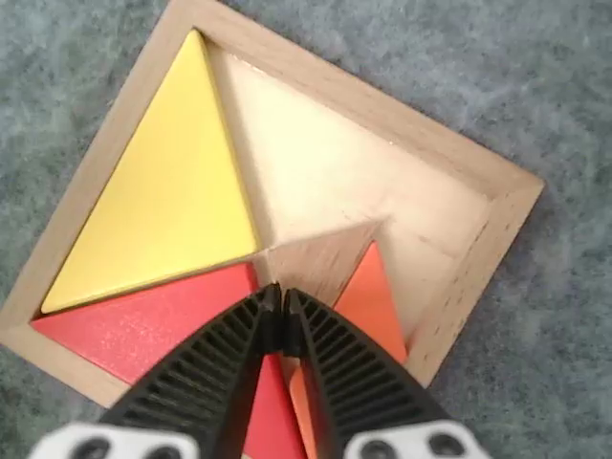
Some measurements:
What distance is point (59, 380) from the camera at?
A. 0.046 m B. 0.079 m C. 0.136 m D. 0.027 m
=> C
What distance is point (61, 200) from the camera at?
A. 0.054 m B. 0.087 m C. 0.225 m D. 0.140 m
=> D
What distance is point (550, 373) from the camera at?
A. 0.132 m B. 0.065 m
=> A
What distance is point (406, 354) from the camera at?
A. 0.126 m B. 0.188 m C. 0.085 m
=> A
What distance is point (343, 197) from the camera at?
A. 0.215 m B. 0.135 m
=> B
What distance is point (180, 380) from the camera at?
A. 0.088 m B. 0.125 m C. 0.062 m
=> A
